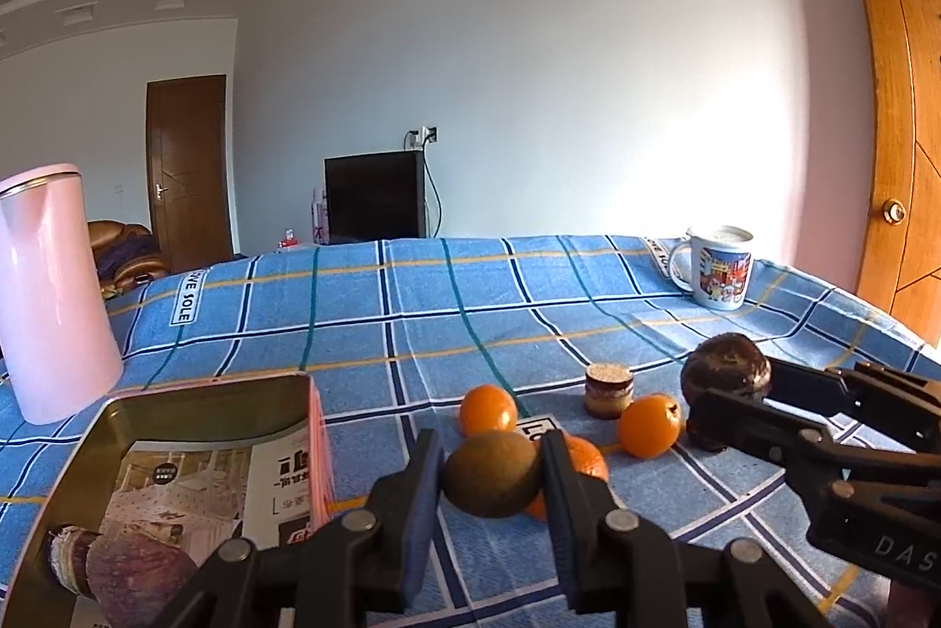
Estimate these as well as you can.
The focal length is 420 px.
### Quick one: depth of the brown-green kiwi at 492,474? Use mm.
103 millimeters.

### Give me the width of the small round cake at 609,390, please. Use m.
0.033 meters.

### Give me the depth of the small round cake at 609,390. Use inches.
10.3 inches.

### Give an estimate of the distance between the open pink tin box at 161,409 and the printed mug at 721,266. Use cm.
57.0 centimeters.

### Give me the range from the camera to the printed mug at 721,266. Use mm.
455 millimeters.

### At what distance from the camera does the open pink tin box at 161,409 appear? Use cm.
19.8 centimeters.

